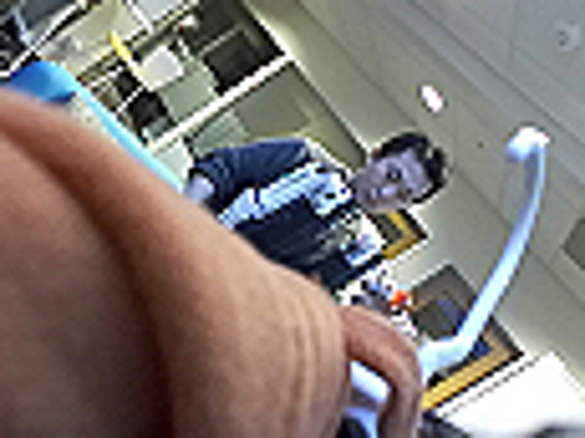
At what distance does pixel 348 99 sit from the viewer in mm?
4101

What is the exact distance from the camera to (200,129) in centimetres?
471.8

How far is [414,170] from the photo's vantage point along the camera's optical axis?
111.7 centimetres

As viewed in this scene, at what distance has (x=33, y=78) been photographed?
5.360 ft

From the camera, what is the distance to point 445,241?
3.683 metres

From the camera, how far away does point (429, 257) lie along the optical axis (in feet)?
11.991

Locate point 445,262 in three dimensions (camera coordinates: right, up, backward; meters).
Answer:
(1.209, -0.344, -3.632)

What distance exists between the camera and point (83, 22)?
11.202 ft

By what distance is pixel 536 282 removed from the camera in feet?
11.470

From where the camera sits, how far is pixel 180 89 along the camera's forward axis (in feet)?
15.666
